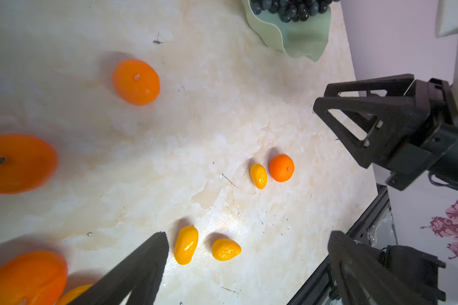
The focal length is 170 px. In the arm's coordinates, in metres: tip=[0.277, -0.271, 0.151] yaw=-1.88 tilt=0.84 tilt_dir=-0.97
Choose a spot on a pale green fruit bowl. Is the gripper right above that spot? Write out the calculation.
Pale green fruit bowl: at (301, 38)
Going straight down, the gripper lands at: (179, 206)
Offset right in the picture ≈ 0.208 m
Offset up in the picture ≈ 0.287 m
Picture right, in the arm's axes = (cos(yaw), sin(yaw)) = (cos(-1.88), sin(-1.88)) = (-0.304, -0.953)
Picture up, in the arm's axes = (-sin(yaw), cos(yaw)) = (0.953, -0.304)
Move = offset right × picture right + offset up × picture up = 0.208 × (-0.304, -0.953) + 0.287 × (0.953, -0.304) = (0.210, -0.285) m
Goal = tip + move = (0.277, -0.271) + (0.210, -0.285) = (0.487, -0.556) m
Distance to move = √(0.210² + (-0.285)²) = 0.354 m
Lined up (within 0.02 m)? 0.354 ≥ 0.02, so no
